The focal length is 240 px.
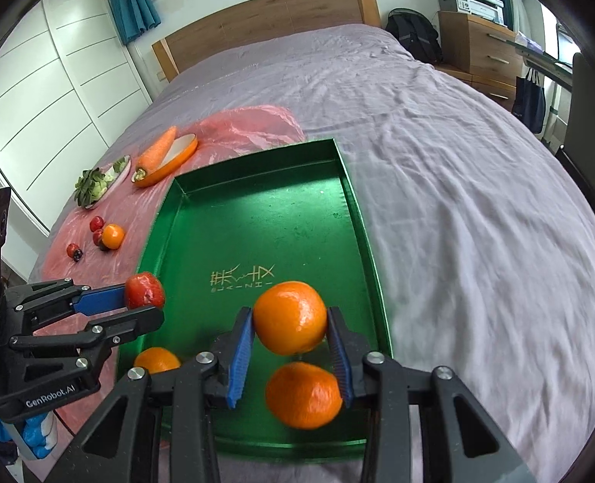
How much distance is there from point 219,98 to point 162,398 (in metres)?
0.799

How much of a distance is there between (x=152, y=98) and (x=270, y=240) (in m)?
2.114

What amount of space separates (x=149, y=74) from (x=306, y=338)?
7.267 ft

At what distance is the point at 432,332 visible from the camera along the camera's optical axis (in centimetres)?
14.0

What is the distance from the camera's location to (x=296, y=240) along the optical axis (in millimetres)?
220

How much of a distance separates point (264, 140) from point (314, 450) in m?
0.375

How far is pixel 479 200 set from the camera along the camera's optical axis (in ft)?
0.621

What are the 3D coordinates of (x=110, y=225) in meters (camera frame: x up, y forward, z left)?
(0.029, 0.288, 0.294)

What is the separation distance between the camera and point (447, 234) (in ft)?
0.587

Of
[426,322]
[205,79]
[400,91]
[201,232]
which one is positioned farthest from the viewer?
[205,79]

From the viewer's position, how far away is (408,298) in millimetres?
162

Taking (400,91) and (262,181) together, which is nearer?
(262,181)

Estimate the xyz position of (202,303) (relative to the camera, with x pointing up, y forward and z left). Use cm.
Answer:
(-5.6, 19.8, 8.7)

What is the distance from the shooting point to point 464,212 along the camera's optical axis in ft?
0.609

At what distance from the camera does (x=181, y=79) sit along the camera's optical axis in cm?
107.1

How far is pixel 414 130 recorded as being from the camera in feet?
0.963

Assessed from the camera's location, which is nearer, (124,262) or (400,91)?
(124,262)

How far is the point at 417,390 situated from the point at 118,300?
190mm

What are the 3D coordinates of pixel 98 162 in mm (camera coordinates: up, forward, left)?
(350, 694, 836)

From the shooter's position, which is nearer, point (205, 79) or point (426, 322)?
point (426, 322)

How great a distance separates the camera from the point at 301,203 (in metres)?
0.248

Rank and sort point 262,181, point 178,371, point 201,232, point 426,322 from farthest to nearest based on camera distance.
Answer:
point 262,181 > point 201,232 > point 426,322 > point 178,371

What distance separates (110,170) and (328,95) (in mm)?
654
